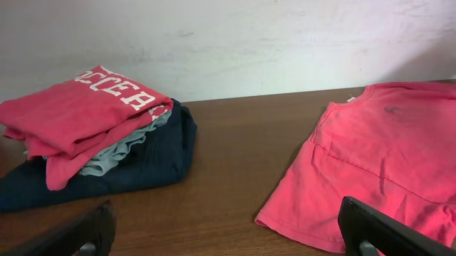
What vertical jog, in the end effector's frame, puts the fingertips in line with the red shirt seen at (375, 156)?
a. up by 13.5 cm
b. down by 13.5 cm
b
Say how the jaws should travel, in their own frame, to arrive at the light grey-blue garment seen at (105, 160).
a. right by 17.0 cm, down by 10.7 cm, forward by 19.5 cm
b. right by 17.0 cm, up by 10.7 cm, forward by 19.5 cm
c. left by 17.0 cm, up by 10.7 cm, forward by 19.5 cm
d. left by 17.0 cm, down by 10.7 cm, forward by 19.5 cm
d
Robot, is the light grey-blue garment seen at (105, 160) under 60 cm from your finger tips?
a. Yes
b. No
a
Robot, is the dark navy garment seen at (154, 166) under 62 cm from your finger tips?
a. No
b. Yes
b
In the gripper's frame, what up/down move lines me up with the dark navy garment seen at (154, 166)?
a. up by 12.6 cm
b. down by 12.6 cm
b
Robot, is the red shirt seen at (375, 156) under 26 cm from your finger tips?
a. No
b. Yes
a
